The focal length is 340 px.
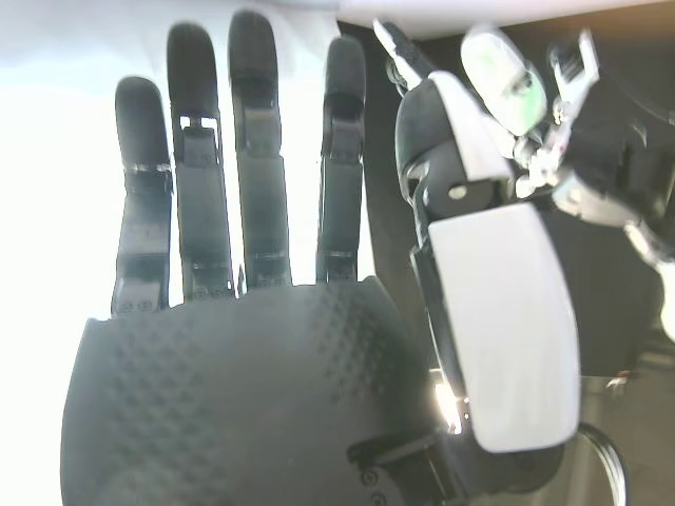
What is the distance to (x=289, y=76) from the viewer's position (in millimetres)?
511

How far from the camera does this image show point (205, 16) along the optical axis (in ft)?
1.40
